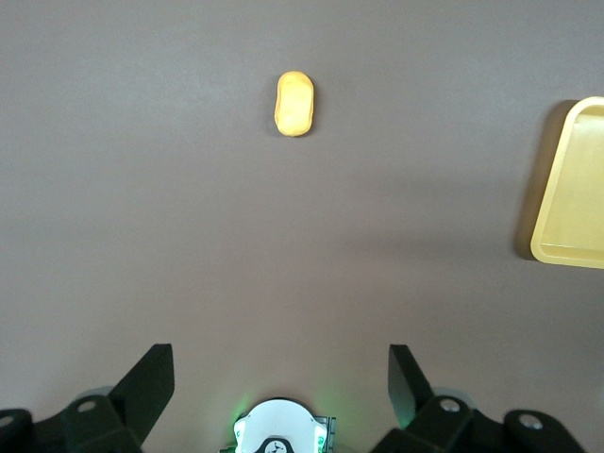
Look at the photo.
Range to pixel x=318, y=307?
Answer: 65.1 centimetres
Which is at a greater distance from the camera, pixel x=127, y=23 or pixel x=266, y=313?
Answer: pixel x=266, y=313
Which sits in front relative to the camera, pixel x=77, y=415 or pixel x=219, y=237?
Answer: pixel x=77, y=415
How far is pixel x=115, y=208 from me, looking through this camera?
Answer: 61.8 centimetres
